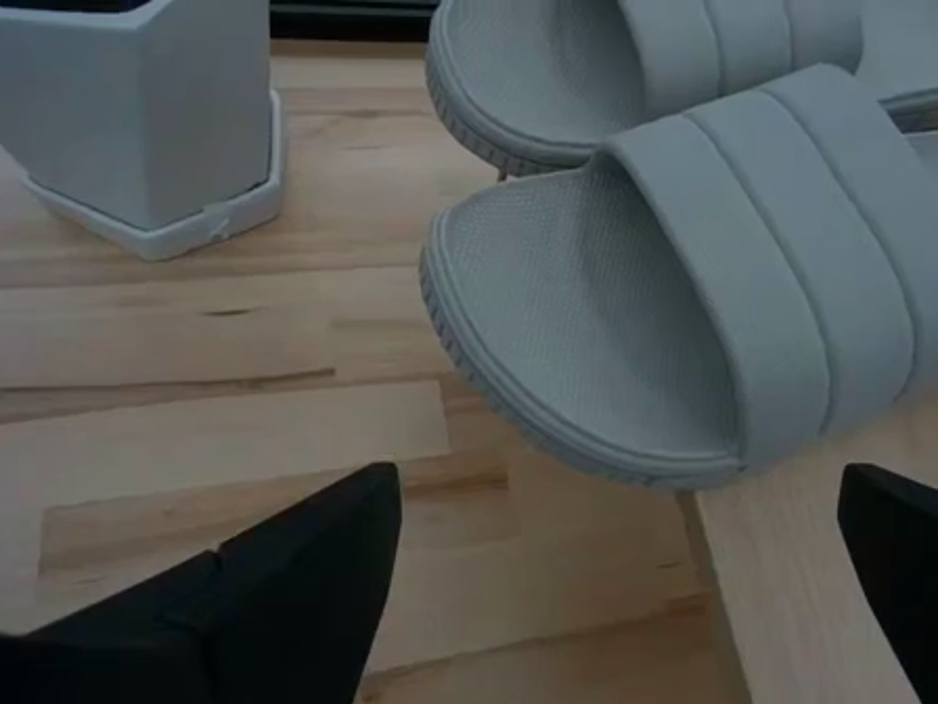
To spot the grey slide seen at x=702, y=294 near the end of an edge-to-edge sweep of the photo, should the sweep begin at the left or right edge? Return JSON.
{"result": "left"}
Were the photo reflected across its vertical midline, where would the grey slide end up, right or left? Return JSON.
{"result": "left"}
